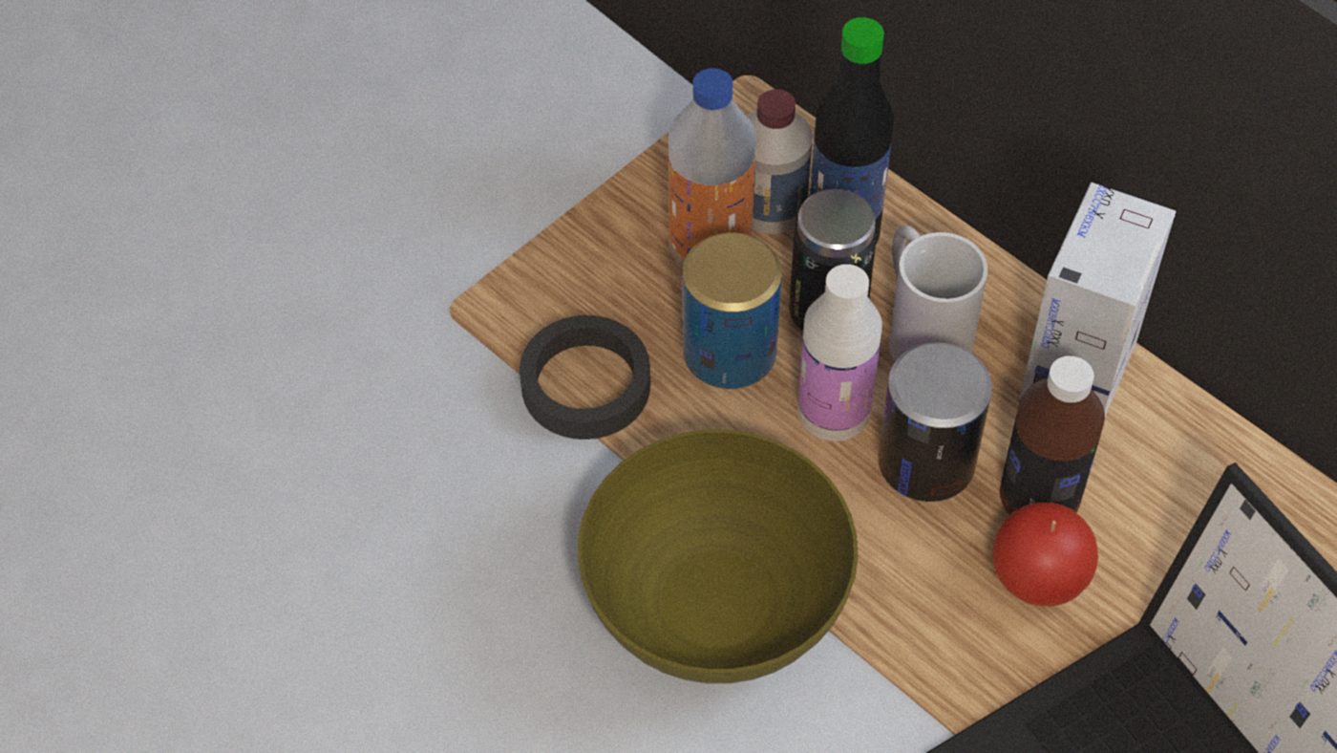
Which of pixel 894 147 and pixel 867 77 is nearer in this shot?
pixel 867 77

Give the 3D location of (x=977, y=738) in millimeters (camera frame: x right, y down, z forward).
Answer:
(214, 250, 1462)

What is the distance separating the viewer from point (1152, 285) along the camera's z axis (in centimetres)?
158.5

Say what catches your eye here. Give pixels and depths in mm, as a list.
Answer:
- jar [829, 245]: 1572 mm
- box [1100, 288]: 1488 mm

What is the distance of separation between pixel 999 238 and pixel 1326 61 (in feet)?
1.853

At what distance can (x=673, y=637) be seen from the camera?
1515 millimetres

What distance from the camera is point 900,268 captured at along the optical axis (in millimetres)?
1584

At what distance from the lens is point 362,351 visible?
1.670 metres

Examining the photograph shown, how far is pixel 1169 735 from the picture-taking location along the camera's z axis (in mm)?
1462

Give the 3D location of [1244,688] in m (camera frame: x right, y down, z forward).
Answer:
(0.391, 0.212, 1.435)

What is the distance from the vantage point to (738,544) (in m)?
1.558

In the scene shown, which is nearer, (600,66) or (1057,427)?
(1057,427)

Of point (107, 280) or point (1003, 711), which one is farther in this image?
point (107, 280)

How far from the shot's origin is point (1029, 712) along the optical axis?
4.834 ft

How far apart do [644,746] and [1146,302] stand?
506 mm

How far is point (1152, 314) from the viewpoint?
212.5 cm

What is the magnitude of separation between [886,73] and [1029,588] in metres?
0.879

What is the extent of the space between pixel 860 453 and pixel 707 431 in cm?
14.5
